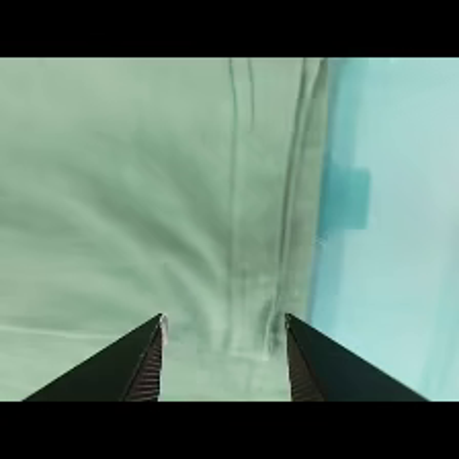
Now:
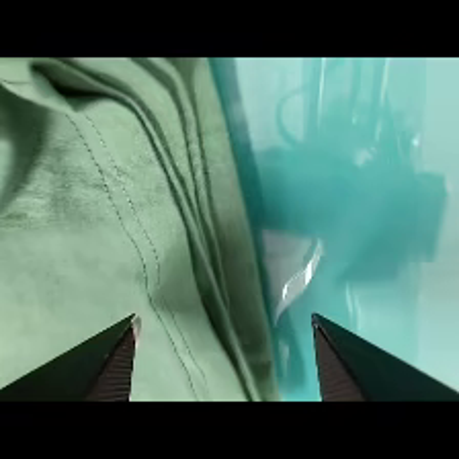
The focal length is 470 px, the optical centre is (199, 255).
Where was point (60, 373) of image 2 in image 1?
on the gripper
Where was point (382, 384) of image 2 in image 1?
on the gripper
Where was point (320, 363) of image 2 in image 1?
on the gripper
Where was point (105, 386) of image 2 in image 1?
on the gripper
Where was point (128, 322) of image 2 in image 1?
on the gripper
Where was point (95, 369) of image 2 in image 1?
on the gripper
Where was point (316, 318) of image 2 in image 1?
on the gripper
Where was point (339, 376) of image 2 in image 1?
on the gripper
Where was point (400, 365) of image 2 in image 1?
on the gripper
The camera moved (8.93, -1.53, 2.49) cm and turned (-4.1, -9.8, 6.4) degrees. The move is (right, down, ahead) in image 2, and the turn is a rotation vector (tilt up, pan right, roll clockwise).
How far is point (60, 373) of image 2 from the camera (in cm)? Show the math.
Same point in image 1: it moves with the camera, so can't triangulate
Depth ≈ 11.8 cm
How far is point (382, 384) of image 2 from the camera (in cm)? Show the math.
Same point in image 1: it moves with the camera, so can't triangulate
Depth ≈ 11.2 cm
